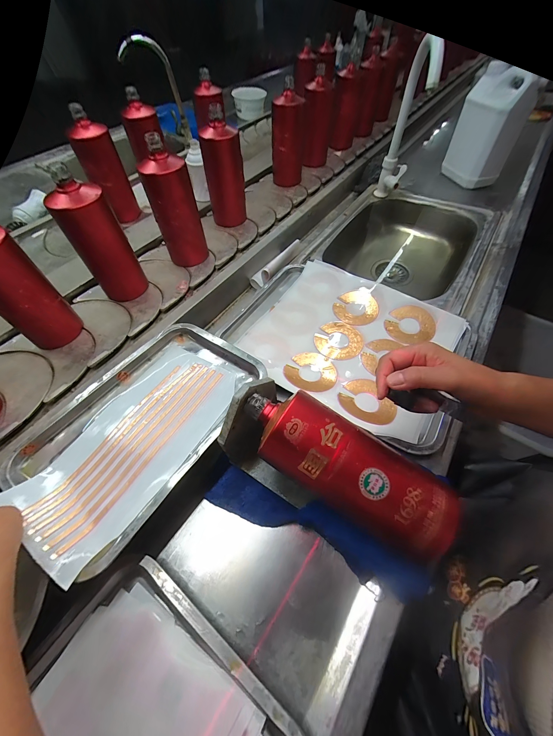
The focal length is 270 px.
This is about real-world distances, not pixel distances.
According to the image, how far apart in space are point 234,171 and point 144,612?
75.2 centimetres

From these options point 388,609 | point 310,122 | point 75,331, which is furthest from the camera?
point 310,122

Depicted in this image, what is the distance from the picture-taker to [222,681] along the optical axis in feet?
0.816

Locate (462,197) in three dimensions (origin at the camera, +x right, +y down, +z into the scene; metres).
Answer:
(0.554, -0.509, 0.817)

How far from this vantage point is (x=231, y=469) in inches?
13.99

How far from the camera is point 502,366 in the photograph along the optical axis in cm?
120.0

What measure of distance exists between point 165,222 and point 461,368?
1.760ft

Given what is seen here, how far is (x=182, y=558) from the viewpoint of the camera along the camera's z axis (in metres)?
0.313

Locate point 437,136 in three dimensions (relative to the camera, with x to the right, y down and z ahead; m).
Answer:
(0.863, -1.238, 1.466)

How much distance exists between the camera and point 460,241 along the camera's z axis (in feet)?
2.416

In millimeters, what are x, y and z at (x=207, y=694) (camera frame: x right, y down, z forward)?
(-61, 292, 245)

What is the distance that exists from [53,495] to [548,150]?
142.1 cm

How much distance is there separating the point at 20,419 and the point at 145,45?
1.153 m

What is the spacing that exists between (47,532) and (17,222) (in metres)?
0.790

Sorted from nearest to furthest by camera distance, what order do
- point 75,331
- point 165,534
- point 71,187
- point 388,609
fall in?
point 388,609, point 165,534, point 71,187, point 75,331

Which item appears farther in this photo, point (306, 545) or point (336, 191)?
point (336, 191)

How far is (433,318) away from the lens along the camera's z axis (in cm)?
48.7

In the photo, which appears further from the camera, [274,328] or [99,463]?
[274,328]

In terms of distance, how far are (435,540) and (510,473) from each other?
28.0 centimetres

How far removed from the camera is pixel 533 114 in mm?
783

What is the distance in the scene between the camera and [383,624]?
26.9cm

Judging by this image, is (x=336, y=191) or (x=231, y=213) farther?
(x=336, y=191)

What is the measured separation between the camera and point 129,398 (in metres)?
0.385
